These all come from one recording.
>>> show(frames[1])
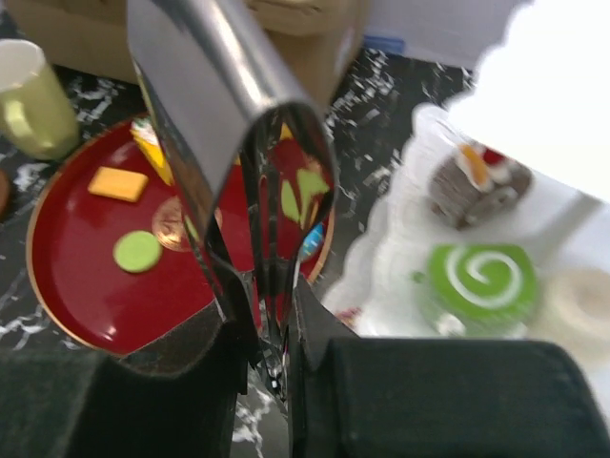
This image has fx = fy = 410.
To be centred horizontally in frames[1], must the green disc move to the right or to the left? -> right
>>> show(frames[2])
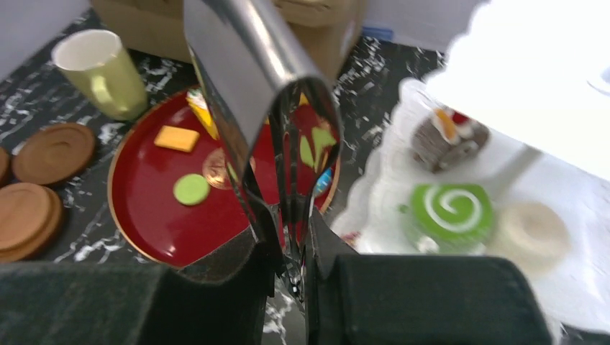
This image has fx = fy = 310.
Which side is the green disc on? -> left
